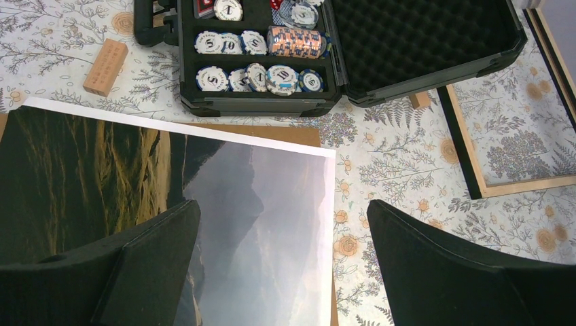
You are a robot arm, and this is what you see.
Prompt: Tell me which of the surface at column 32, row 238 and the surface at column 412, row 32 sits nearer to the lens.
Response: the surface at column 32, row 238

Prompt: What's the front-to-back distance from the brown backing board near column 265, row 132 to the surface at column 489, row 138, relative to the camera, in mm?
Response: about 114 mm

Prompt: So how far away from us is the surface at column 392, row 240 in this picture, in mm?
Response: about 117 mm

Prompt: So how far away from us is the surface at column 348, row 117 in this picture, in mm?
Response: about 453 mm

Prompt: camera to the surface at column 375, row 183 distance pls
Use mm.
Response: about 432 mm

